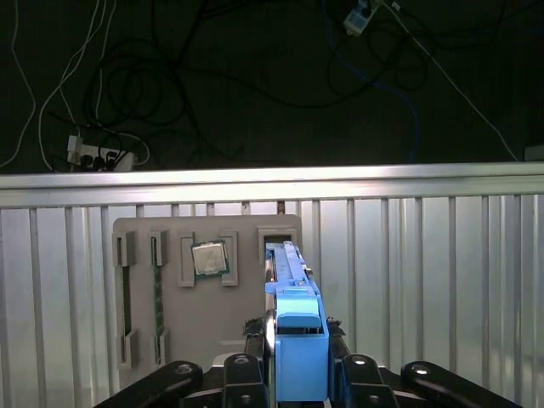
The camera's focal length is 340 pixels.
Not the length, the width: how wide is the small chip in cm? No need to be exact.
3
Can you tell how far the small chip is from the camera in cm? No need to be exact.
36
